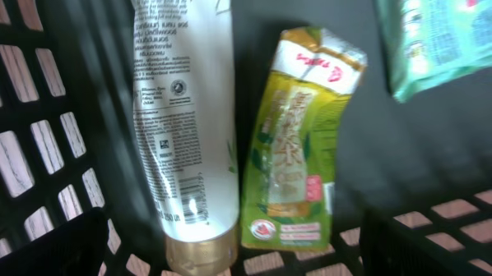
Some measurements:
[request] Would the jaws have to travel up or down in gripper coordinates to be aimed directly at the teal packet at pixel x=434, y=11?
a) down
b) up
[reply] b
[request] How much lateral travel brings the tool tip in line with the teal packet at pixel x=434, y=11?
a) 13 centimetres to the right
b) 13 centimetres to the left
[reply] a
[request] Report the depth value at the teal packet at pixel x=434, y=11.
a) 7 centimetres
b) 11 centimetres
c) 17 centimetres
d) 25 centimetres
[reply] c
